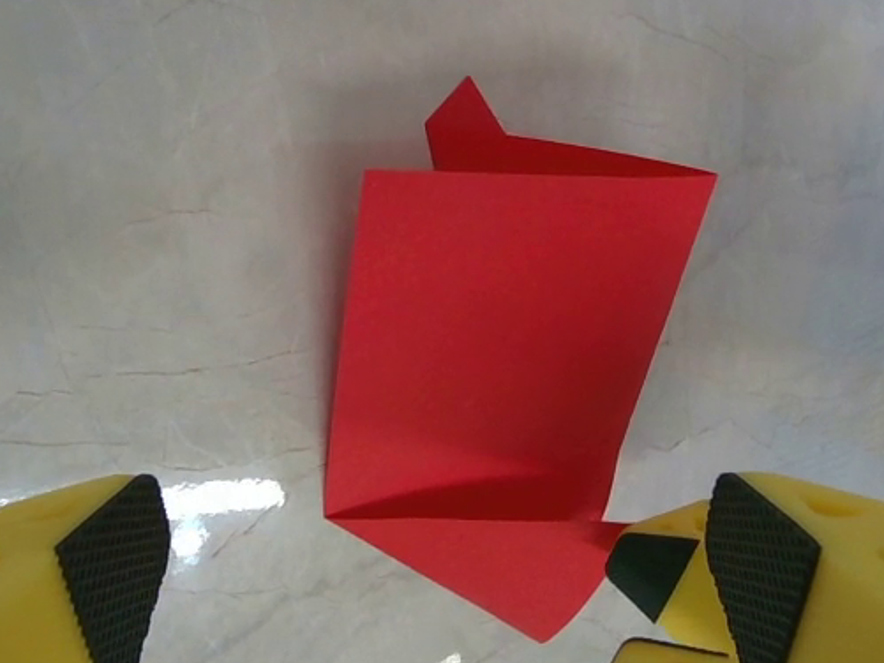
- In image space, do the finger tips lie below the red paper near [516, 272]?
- Yes.
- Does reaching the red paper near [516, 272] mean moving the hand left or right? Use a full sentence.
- To grasp the red paper near [516, 272], the jaws have to slide right.
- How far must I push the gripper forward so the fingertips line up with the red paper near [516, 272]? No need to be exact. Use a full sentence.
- The red paper near [516, 272] lies ahead of the gripper tips, along the gripper axis, by 8 cm.
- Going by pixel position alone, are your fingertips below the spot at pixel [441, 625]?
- No.
